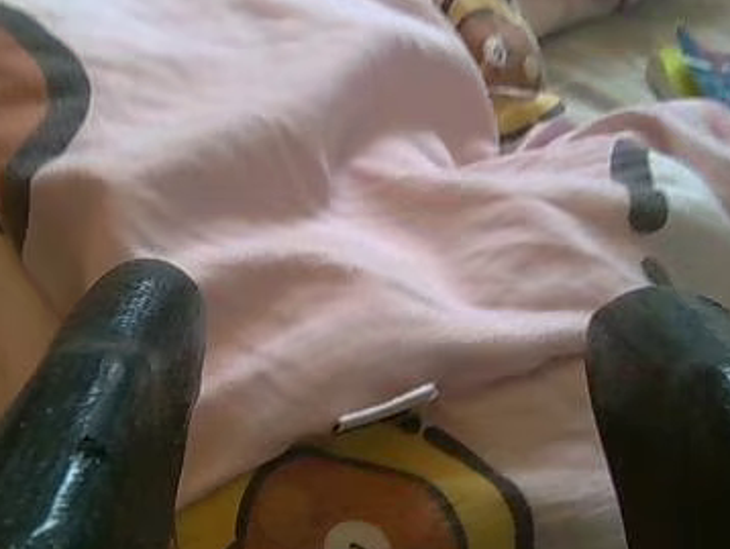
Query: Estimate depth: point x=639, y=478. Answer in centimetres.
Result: 9.0 cm.
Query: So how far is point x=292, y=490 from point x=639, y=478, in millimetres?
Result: 87 mm.
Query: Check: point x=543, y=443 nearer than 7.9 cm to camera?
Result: No.
